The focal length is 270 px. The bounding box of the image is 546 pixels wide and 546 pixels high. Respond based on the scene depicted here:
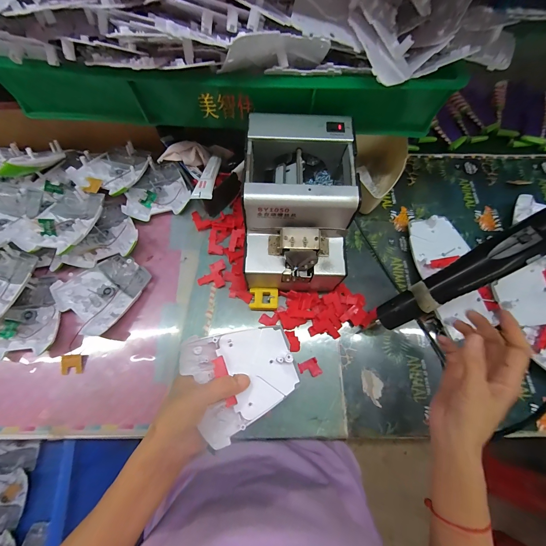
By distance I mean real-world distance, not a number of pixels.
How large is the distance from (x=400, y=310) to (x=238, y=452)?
31.5 centimetres

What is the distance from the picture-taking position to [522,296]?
1.184 feet

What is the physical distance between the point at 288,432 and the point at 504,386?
23.8cm

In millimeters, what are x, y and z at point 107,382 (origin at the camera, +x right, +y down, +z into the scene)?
(-216, 144, 352)

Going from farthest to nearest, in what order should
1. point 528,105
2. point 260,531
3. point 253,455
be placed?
1. point 528,105
2. point 253,455
3. point 260,531

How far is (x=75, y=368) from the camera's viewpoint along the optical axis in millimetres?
353

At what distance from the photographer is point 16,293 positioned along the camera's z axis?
1.135ft

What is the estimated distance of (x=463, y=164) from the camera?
470 mm

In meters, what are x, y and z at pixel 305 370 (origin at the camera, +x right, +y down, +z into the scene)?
(0.044, 0.131, 0.364)

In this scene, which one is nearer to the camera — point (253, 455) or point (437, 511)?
point (437, 511)

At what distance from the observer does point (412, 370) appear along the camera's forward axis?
1.198ft

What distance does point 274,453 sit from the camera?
41.6 cm

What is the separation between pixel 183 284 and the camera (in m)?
0.396

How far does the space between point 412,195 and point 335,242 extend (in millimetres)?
215

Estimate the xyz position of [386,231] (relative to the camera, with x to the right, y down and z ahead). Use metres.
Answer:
(0.181, -0.066, 0.430)

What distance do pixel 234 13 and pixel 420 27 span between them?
220 mm

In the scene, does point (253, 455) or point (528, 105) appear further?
point (528, 105)

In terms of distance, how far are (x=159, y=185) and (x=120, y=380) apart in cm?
29.4

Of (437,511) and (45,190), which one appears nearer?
(437,511)

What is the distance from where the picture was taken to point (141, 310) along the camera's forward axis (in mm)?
387

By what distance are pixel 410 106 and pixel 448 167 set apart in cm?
18.8

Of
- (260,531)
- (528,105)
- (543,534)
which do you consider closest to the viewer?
(260,531)

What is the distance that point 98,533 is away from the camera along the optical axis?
24.3cm
